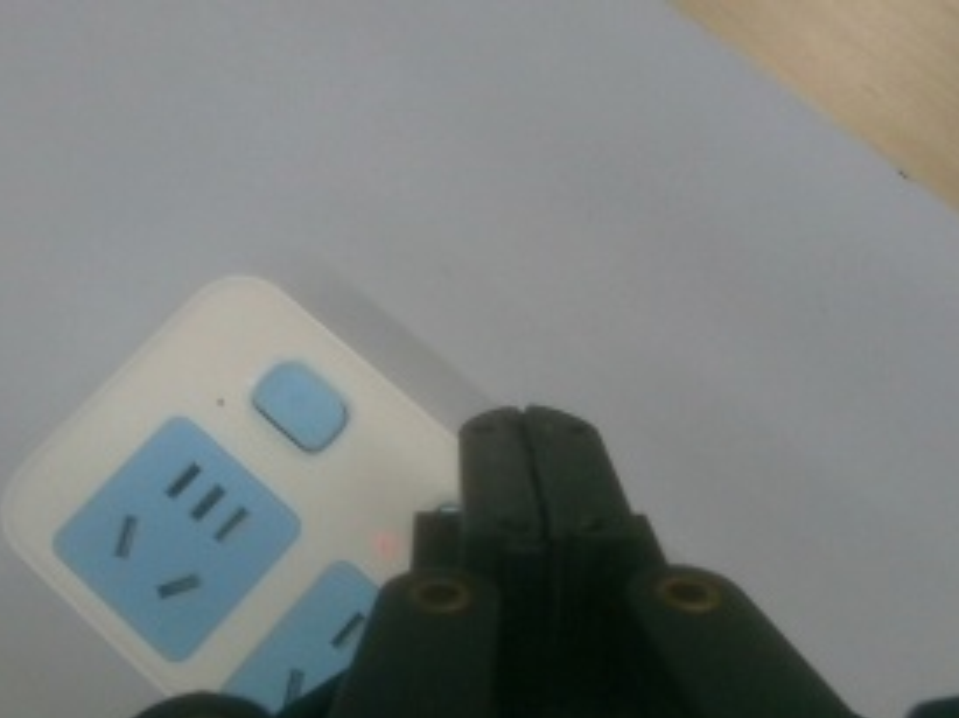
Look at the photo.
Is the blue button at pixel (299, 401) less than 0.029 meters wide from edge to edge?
Yes.

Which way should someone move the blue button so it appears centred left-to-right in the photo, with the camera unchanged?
Right.

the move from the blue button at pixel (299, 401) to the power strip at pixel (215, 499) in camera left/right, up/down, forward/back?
0.01 meters left / 0.02 meters down / 0.00 meters back.

